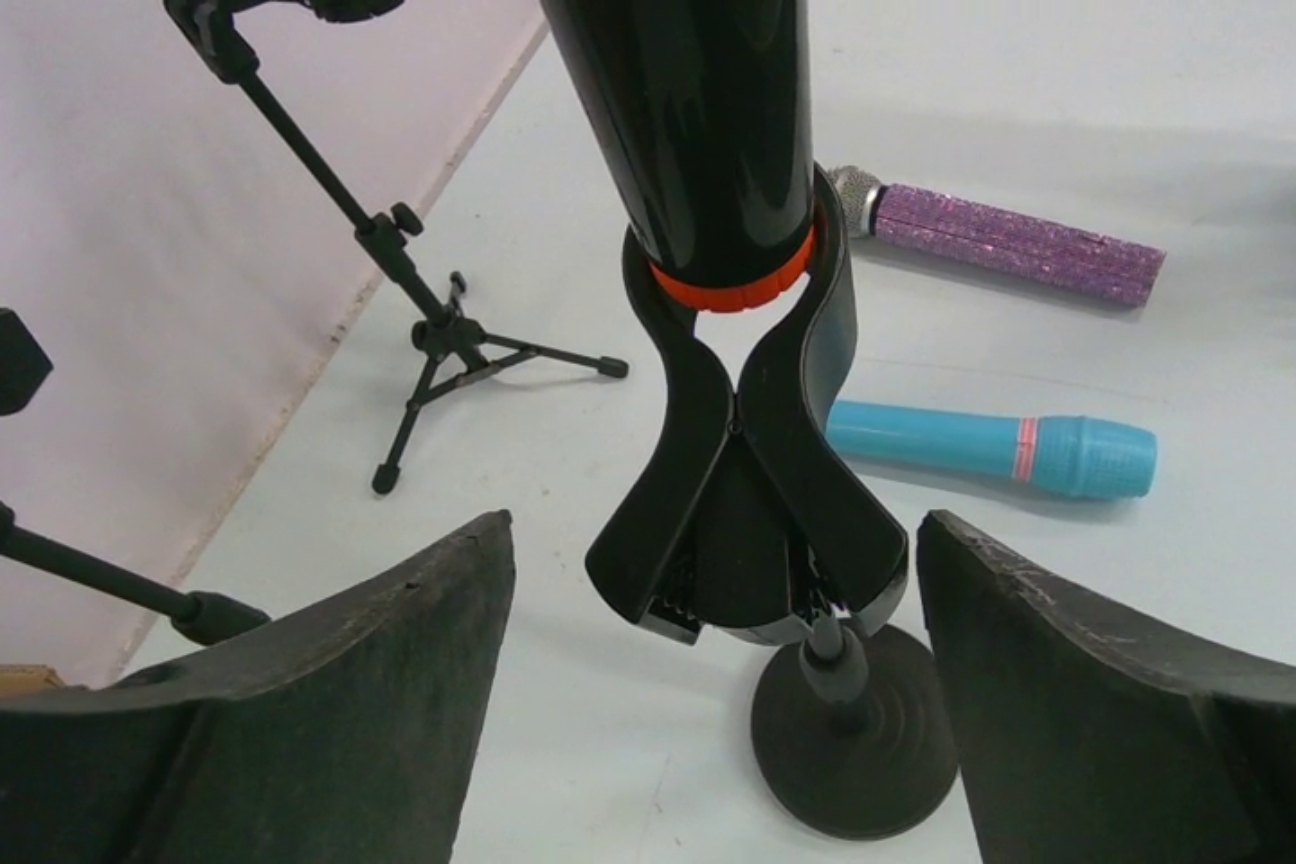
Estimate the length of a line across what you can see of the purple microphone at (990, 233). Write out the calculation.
Real span ≈ 3.8 cm
Edge pixels: (982, 266), (997, 210)
Span in the image = √((997 − 982)² + (266 − 210)²) = 58 px
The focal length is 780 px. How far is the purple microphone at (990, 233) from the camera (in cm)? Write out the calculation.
Distance = focal length × real span ÷ span in the image = 780 × 3.8 ÷ 58 = 51.1 cm
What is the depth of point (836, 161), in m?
0.627
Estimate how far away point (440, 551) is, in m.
0.118
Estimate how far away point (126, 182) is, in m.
0.503
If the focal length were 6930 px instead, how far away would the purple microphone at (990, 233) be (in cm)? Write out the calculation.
Distance = focal length × real span ÷ span in the image = 6930 × 3.8 ÷ 58 = 454.0 cm
